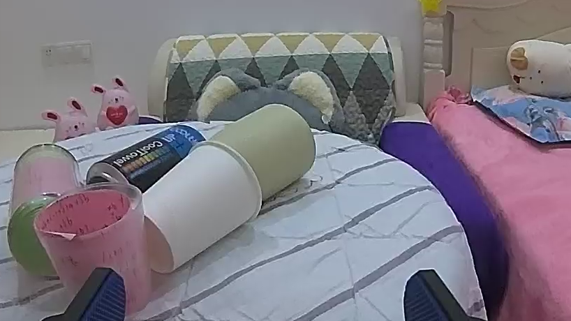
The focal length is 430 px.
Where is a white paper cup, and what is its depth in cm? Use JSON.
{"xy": [209, 192], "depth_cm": 29.3}
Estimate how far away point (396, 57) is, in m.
1.171
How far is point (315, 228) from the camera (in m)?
0.331
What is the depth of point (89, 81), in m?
1.514
